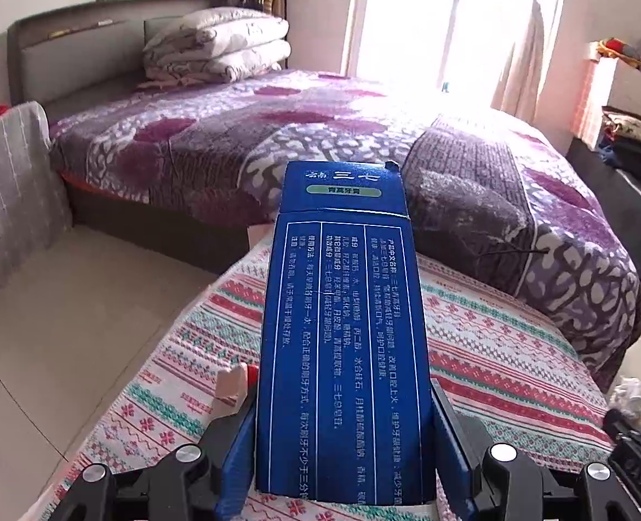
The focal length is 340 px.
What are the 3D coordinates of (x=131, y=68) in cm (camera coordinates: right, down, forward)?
(-97.9, -101.8, 133.1)

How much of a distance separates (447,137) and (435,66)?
1.80m

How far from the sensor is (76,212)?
0.99 m

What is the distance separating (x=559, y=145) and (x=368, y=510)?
8.558 ft

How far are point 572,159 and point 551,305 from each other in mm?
2005

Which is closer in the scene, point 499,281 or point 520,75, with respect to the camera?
point 499,281

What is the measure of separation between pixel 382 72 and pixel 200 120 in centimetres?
202.3

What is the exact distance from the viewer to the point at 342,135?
716 millimetres

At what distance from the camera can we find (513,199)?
559 mm

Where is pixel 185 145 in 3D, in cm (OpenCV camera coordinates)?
(-30.1, -26.3, 68.6)

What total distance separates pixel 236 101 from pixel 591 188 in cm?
184.0

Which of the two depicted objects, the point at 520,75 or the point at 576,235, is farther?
the point at 520,75

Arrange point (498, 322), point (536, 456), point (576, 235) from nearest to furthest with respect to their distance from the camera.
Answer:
point (536, 456)
point (498, 322)
point (576, 235)

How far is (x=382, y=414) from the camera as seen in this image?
93mm

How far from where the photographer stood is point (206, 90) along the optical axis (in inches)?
49.12

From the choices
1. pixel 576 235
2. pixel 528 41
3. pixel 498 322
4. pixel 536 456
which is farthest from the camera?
pixel 528 41

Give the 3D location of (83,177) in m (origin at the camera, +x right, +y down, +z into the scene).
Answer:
(-0.726, -0.278, 0.826)

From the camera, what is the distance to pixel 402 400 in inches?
3.76

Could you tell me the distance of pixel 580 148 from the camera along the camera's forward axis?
164.7 cm

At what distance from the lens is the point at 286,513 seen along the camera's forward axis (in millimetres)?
229

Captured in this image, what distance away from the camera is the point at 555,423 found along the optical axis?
0.29 meters

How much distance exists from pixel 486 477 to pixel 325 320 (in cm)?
6.9
